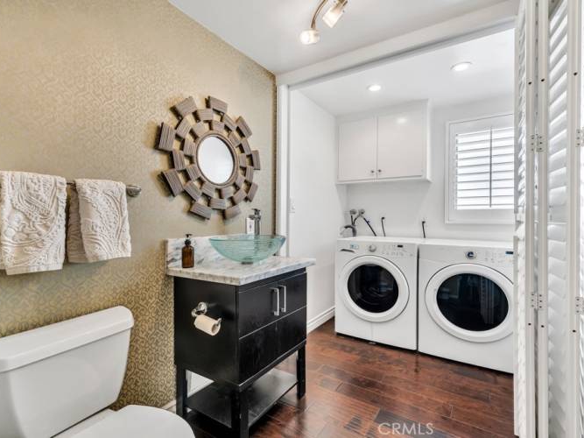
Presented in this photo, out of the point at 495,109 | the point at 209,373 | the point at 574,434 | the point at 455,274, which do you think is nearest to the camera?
the point at 574,434

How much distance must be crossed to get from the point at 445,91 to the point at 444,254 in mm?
1419

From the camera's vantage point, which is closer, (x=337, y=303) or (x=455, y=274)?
(x=455, y=274)

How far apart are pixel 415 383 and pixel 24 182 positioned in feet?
7.71

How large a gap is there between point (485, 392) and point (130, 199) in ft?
7.85

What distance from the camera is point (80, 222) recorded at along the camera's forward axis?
1209mm

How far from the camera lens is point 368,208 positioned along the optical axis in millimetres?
3329

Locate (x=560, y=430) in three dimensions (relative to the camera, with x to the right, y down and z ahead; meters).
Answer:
(0.94, 0.74, 1.03)

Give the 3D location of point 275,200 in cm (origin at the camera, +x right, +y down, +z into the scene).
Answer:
(-13, -15, 240)

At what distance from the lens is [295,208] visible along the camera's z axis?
8.61 ft

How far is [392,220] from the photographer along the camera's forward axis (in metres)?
3.18

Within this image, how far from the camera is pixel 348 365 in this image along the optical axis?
2230mm

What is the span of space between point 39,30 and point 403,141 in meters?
2.65

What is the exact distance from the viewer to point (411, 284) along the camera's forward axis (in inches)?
94.9

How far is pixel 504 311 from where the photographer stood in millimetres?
2070

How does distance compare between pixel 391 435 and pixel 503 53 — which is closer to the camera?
pixel 391 435

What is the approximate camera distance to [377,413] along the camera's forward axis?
169 centimetres

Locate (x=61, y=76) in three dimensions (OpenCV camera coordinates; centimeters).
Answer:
(-95, -58, 123)

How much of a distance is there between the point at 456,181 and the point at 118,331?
2.93m

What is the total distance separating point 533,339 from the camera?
108 centimetres

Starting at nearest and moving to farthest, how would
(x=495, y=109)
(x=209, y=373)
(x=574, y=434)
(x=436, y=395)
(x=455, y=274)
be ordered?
(x=574, y=434) → (x=209, y=373) → (x=436, y=395) → (x=455, y=274) → (x=495, y=109)

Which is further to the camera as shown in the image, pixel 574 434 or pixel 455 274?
pixel 455 274

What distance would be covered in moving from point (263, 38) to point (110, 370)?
198cm
